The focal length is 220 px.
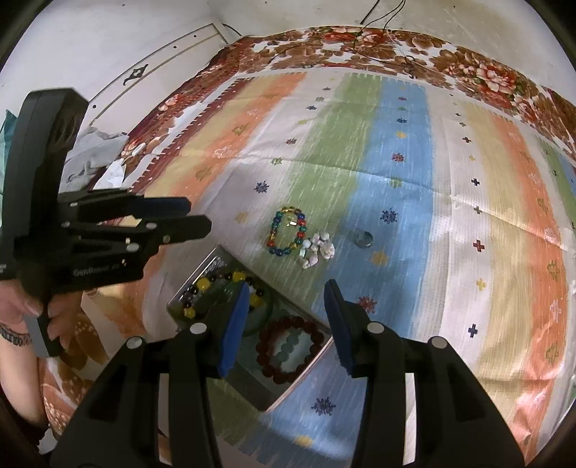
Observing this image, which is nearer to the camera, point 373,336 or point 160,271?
point 373,336

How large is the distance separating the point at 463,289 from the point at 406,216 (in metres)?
0.120

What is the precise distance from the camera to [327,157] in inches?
13.26

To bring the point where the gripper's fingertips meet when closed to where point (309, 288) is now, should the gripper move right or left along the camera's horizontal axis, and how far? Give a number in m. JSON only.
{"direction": "right", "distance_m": 0.023}

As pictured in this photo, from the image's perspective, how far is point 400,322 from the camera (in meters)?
0.196

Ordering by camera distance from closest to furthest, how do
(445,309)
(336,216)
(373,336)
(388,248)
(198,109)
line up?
1. (373,336)
2. (445,309)
3. (388,248)
4. (336,216)
5. (198,109)

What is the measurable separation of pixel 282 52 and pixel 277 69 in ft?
0.629

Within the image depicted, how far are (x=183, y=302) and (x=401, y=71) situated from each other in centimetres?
77.7

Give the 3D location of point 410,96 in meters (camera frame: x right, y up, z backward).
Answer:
(0.295, 0.328, -0.395)

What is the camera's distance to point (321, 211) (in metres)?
0.292

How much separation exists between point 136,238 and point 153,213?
0.228 ft

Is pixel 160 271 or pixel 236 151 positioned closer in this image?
pixel 160 271

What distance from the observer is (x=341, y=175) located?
1.025 ft

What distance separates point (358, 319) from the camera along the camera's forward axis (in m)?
0.085

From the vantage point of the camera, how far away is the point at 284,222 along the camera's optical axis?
0.296m

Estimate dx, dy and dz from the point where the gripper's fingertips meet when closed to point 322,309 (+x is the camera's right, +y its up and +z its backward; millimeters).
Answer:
(36, -46, -99)

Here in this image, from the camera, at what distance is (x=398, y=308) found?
205 mm

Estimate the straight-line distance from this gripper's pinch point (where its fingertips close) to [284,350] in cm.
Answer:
11.0

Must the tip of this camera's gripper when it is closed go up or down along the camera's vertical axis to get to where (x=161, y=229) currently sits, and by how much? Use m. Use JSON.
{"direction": "up", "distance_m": 0.039}

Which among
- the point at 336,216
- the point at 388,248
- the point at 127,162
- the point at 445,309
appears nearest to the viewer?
the point at 445,309

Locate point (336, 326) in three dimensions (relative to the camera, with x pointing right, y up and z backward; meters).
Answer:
(0.022, -0.042, -0.092)

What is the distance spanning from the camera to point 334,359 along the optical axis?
0.640 ft

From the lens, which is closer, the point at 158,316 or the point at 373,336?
the point at 373,336

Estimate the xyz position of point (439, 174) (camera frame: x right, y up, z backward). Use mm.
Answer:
(234, 92, -276)

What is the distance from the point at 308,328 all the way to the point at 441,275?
0.541ft

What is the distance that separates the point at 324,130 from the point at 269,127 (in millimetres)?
116

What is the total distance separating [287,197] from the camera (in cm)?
31.5
